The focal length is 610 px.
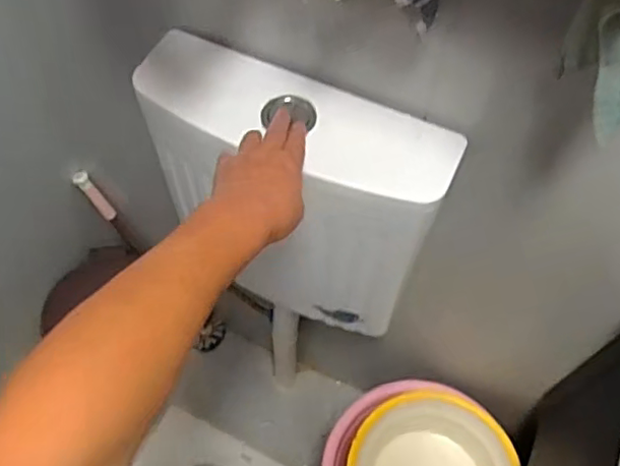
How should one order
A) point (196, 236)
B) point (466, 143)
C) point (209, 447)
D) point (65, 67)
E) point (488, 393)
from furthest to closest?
point (209, 447), point (488, 393), point (65, 67), point (466, 143), point (196, 236)

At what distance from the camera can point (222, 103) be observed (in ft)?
2.184

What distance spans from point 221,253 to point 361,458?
79.6 centimetres

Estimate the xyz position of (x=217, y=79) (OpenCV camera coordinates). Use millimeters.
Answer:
(-103, -169, 680)

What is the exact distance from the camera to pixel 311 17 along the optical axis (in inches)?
25.23

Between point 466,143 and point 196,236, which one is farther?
point 466,143

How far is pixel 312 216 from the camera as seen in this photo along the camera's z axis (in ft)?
2.272

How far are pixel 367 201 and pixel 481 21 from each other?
20.3cm

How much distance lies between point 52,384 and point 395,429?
3.069ft

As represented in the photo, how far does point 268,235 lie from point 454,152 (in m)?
0.270

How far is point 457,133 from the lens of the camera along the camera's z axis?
658 millimetres

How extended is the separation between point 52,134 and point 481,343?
928 mm

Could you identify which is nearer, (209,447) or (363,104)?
(363,104)

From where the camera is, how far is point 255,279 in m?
1.048

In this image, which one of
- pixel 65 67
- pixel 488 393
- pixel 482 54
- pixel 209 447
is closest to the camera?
pixel 482 54

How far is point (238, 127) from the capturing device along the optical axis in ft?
2.130

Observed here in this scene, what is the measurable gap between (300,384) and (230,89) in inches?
35.87

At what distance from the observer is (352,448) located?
1.084 metres

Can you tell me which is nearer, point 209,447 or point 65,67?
point 65,67

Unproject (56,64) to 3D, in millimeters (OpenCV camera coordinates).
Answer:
(-455, -302, 1104)

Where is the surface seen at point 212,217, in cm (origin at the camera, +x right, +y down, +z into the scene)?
(-7.0, -1.1, 44.3)

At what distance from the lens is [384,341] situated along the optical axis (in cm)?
134.2

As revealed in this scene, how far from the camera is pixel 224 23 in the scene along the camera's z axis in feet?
2.235
